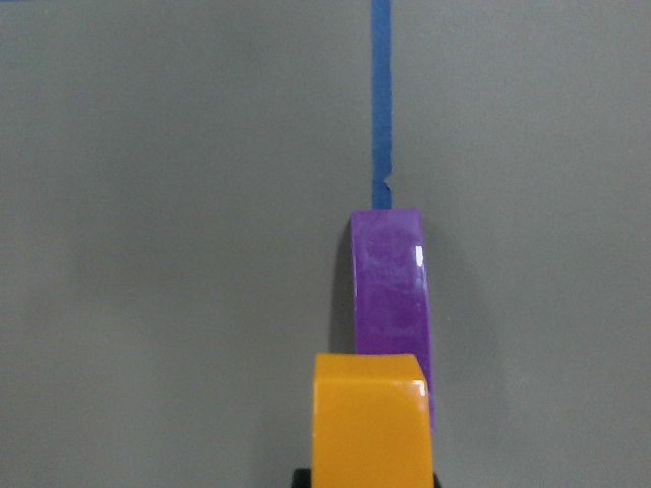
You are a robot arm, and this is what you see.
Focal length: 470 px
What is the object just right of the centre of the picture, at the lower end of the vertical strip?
A purple block
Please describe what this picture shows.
The picture shows an orange block at the bottom edge, in front of a purple block on a plain grey surface marked with blue strips.
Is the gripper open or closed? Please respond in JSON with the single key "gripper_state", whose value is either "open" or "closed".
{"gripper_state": "closed"}
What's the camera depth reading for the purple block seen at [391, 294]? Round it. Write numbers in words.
nineteen centimetres
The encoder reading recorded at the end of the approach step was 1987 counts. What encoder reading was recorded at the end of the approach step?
1987 counts
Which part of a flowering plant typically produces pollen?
Pollen is produced by the anther, which is part of the stamen.
